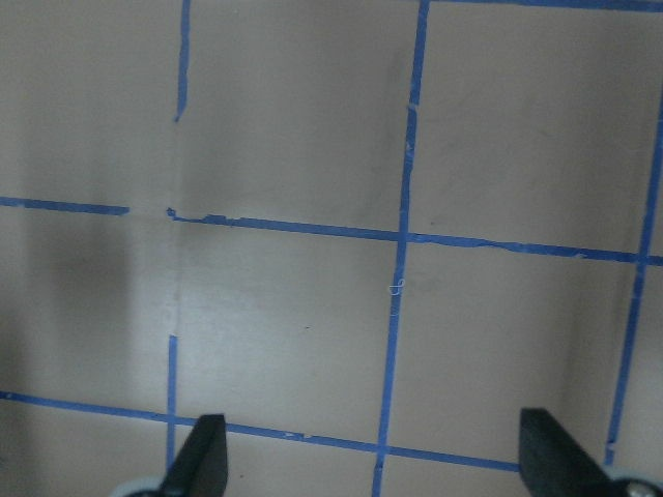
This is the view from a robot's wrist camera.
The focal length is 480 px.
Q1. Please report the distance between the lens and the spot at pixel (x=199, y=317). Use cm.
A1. 54.2 centimeters

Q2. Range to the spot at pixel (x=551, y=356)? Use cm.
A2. 50.1 centimeters

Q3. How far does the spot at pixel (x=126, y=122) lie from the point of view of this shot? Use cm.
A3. 52.2 centimeters

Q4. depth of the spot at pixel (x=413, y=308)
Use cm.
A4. 51.1 centimeters

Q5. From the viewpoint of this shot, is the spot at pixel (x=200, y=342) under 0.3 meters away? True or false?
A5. False

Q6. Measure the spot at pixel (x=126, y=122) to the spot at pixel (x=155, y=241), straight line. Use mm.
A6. 132 millimeters

